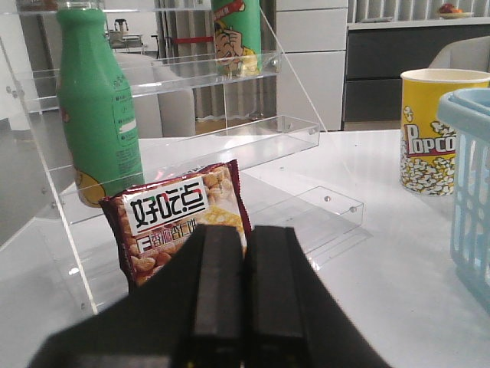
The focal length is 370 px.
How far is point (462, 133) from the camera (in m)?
0.322
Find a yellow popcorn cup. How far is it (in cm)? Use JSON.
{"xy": [437, 130], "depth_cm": 53.5}
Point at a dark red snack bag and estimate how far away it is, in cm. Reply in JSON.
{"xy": [177, 219], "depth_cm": 35.4}
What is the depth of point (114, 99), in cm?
34.1
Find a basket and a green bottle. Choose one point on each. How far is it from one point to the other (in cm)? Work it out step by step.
Basket: pixel (471, 192), depth ≈ 35.8 cm
Green bottle: pixel (96, 100), depth ≈ 33.3 cm
Offset across the image ≈ 35.5 cm
Depth offset = 35.8 - 33.3 = 2.5 cm
Total distance = √(offset across the image² + depth offset²) = √(35.5² + 2.5²) = 35.6 cm
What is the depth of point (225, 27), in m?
0.498
